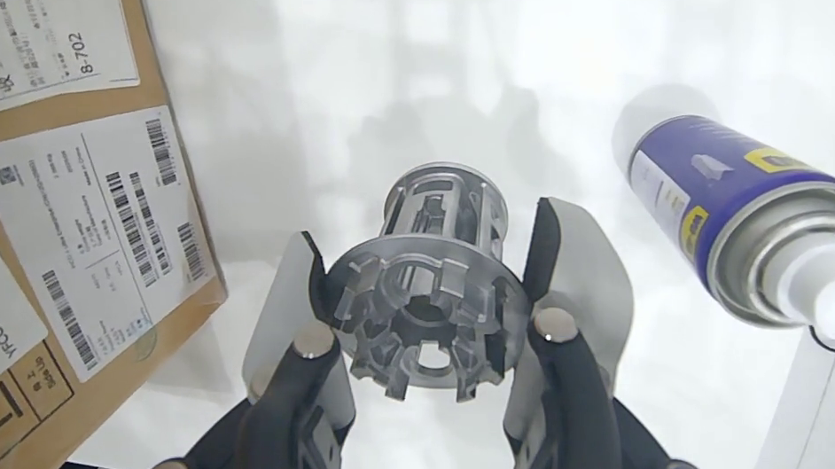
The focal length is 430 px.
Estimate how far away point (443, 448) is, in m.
0.288
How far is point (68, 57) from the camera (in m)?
0.166
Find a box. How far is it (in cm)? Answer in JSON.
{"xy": [55, 263], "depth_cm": 16.4}
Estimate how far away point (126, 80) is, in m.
0.194
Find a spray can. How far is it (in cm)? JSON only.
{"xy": [784, 244], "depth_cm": 10.4}
